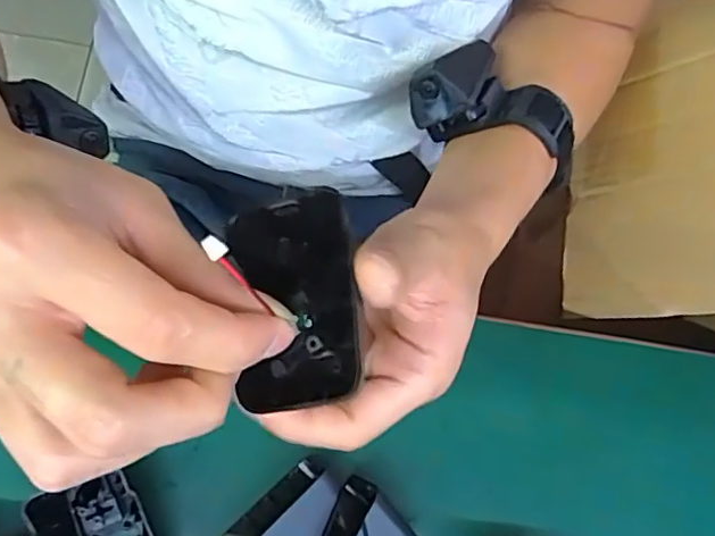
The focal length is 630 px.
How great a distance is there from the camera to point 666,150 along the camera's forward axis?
1.325 feet

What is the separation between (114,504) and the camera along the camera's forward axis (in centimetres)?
28.3

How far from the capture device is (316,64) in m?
0.368

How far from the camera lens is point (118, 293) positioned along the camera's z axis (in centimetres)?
15.3

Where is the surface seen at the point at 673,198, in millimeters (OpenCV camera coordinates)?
(185, -41, 390)

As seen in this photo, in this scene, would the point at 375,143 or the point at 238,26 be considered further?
the point at 375,143

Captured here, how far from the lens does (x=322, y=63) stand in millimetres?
369

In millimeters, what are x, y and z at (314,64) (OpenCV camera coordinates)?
(-26, -117, 368)

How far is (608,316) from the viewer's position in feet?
1.322

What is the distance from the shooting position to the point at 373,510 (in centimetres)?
26.9

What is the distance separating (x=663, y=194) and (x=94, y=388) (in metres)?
0.357

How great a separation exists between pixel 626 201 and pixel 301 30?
0.226 meters

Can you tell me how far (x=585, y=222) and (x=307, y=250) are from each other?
276 mm

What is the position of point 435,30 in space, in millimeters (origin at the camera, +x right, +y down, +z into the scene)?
(45, -141, 385)

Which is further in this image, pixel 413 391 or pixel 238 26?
pixel 238 26

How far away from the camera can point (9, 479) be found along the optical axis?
0.298 metres

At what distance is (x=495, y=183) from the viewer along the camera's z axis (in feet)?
1.018

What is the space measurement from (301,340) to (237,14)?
233 millimetres

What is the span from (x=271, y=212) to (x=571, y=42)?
0.253 m

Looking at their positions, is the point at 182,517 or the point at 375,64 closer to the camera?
the point at 182,517

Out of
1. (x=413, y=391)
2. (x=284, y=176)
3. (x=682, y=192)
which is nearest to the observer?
(x=413, y=391)

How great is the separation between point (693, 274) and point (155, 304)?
32.0 centimetres

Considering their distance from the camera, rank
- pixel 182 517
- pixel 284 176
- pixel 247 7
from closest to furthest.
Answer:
pixel 182 517 < pixel 247 7 < pixel 284 176
